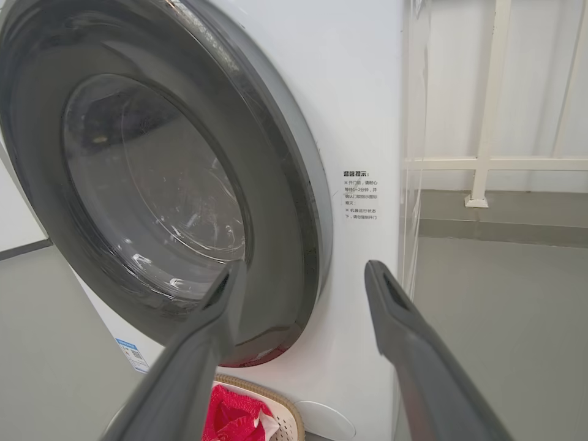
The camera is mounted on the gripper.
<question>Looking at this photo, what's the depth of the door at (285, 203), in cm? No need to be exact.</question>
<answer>27 cm</answer>
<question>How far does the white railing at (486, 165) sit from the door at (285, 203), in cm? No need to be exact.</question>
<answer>110 cm</answer>
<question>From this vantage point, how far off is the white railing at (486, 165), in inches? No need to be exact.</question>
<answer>43 in</answer>
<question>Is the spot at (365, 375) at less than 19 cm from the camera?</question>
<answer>nope</answer>
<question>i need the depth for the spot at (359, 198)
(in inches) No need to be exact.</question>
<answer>11 in</answer>
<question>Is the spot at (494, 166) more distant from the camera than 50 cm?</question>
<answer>yep</answer>
